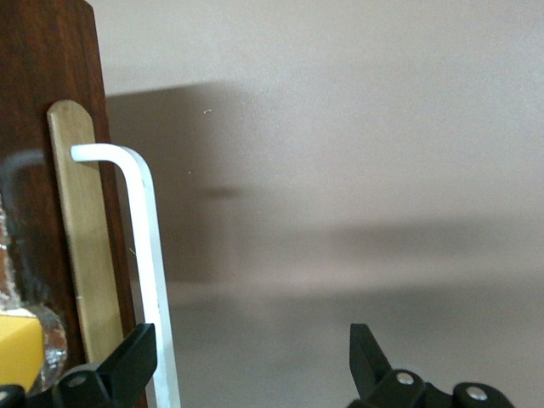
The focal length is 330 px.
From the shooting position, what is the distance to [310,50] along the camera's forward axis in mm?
272

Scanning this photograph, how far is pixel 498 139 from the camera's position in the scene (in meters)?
0.26

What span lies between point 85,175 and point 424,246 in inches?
10.03

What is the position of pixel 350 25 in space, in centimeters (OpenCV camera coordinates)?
(6.2, -14.8, 26.6)

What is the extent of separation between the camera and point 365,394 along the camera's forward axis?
0.386ft

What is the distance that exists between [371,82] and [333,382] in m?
0.27

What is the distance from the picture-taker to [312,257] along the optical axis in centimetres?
29.2

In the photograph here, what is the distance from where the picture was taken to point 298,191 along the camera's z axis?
0.29 meters

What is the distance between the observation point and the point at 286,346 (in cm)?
30.4

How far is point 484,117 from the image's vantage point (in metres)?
0.26

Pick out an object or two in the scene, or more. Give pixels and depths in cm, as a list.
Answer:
- block [19, 357]: 12.7 cm
- handle [149, 263]: 14.4 cm

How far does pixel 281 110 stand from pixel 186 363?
0.836 ft

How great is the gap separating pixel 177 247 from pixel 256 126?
5.23 inches

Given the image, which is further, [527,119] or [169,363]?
[527,119]

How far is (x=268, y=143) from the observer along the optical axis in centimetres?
28.5

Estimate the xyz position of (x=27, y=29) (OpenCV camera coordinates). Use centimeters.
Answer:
(-10.6, -7.6, 14.0)

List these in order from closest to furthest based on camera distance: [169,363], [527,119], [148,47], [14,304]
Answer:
1. [14,304]
2. [169,363]
3. [527,119]
4. [148,47]

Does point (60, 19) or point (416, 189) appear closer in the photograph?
point (60, 19)
